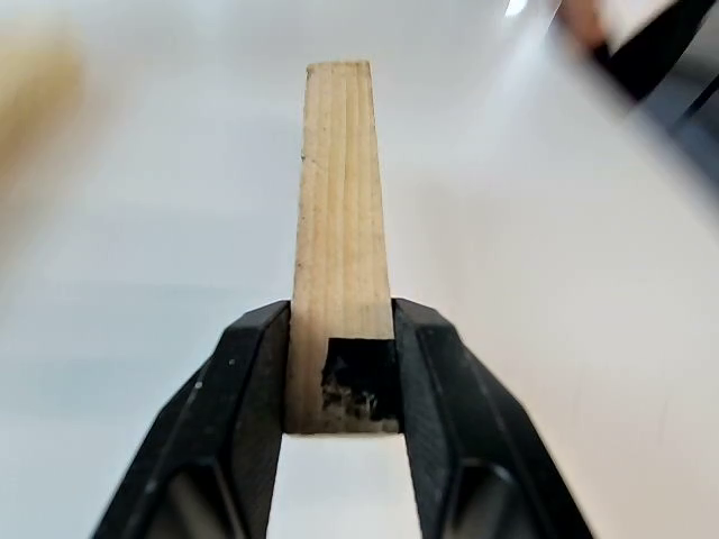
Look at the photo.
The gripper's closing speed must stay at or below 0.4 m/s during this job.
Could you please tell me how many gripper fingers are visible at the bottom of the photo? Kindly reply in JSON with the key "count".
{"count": 2}

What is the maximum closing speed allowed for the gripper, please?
0.4 m/s

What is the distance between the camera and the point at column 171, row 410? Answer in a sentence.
Seen from the camera, the point at column 171, row 410 lies at a depth of 2.4 in.

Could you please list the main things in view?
Wooden stick with a black patch, dark gripper fingers, pale surface, blurry tan shape, blurry dark objects

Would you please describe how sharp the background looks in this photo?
The background is heavily blurred and out of focus.

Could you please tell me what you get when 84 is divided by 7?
84 divided by 7 is 12.

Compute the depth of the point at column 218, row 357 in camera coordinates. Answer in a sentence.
In this image, the depth of the point at column 218, row 357 is roughly 2.6 in.

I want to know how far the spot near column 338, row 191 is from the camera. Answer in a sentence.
From the lens, the spot near column 338, row 191 is about 4.4 in away.

